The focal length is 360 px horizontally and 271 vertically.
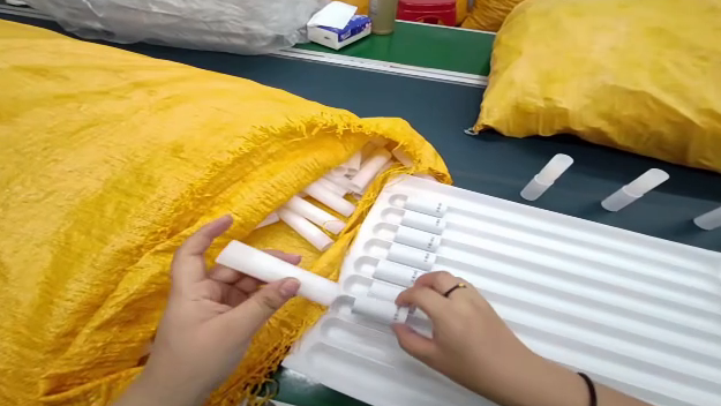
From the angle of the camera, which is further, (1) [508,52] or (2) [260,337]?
(1) [508,52]

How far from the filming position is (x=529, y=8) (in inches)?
23.24

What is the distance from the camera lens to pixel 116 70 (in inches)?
19.94

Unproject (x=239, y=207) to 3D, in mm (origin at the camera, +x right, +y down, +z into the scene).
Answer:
(-129, 4, 398)

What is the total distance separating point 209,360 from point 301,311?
134mm

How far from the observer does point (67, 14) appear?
2.097 ft

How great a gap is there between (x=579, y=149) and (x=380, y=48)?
0.53 m

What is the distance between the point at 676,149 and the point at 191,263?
65.1 centimetres

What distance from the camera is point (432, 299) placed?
32.0 centimetres

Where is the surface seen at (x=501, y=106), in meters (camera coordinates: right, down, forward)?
(0.222, -0.202, 0.539)

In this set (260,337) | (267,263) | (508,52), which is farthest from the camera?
(508,52)

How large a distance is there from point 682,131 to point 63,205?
774 millimetres

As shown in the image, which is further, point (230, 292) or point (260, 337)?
point (260, 337)

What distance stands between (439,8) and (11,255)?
1.75 metres

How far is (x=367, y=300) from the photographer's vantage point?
36.9 cm

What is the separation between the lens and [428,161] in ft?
1.55

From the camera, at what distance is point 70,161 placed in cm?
41.4

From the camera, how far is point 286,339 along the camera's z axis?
35.9cm

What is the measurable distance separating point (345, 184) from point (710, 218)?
50.1 cm

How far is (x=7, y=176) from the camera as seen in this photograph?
391 mm

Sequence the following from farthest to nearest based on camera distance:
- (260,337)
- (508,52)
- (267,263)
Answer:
(508,52), (260,337), (267,263)

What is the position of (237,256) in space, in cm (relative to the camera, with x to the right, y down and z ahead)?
(-8.5, 4.8, 26.5)

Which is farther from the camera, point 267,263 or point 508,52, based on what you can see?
point 508,52
